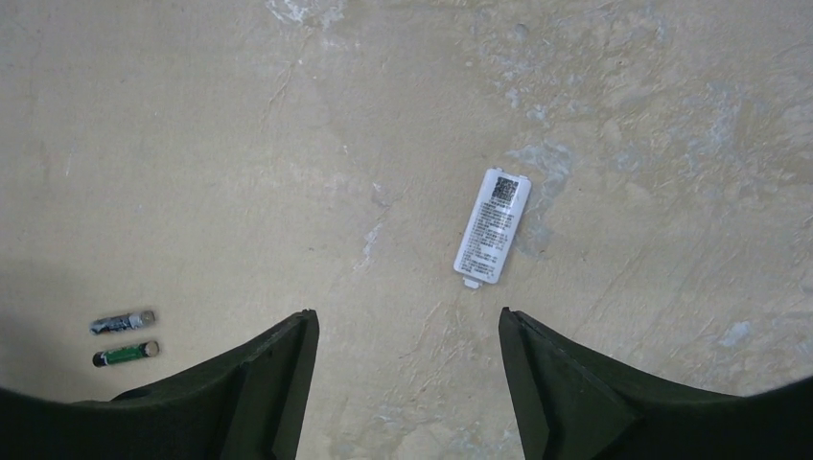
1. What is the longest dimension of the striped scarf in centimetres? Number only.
no striped scarf in view
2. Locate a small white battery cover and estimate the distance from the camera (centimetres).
492,227, 21.3 cm
